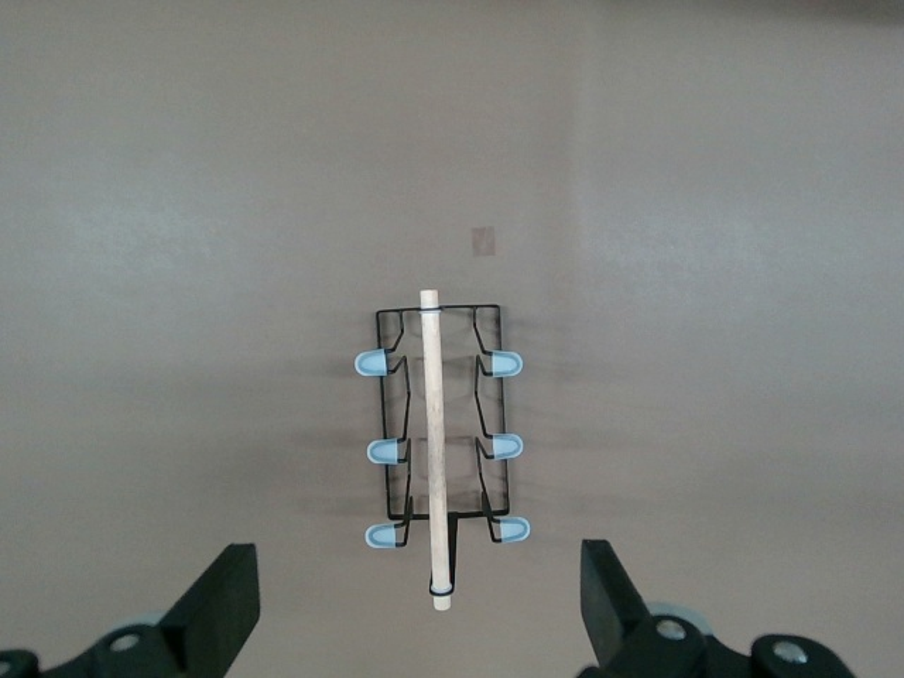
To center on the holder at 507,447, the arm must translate right.
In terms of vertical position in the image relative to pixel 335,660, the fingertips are further up.
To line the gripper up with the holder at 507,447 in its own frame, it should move 2 in to the right and 2 in down.
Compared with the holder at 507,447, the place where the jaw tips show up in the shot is lower.
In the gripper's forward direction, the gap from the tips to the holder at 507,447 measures 11 in.
